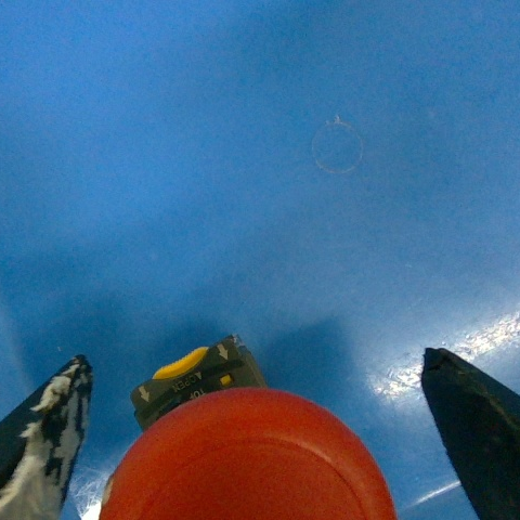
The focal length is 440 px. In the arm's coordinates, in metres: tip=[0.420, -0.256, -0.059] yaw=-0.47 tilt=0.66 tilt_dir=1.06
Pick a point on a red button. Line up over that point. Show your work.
Red button: pixel (245, 460)
Where the gripper would land: (262, 373)
Gap right in the picture ≈ -0.007 m
Gap up in the picture ≈ -0.008 m
Picture right, in the arm's axes = (cos(yaw), sin(yaw)) = (cos(-0.47), sin(-0.47)) = (0.892, -0.453)
Picture up, in the arm's axes = (-sin(yaw), cos(yaw)) = (0.453, 0.892)
Move = gap right × picture right + gap up × picture up = -0.007 × (0.892, -0.453) + (-0.008) × (0.453, 0.892) = (-0.010, -0.004) m
Target = tip + move = (0.420, -0.256) + (-0.010, -0.004) = (0.410, -0.260) m
Length of the move = √((-0.010)² + (-0.004)²) = 0.011 m
Lined up to begin with (within 0.02 m)? 0.011 < 0.02, so yes
